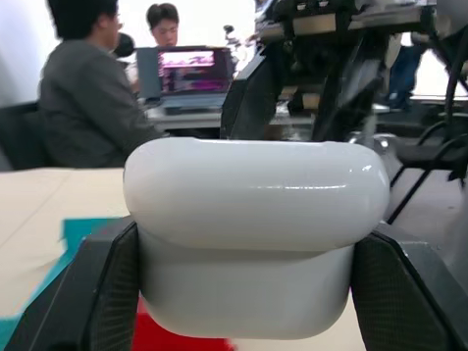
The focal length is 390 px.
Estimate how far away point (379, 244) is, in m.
0.08
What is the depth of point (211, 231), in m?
0.08
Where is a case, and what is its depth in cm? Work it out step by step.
Pixel: (256, 237)
Opposite edges: (140, 235), (355, 242)
Span in the image = √((355 − 140)² + (242 − 235)²) = 215 px
True span ≈ 4.7 cm
Depth = focal length × true span / span in the image = 390 × 4.7 / 215 = 8.5 cm
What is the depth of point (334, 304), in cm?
8.9
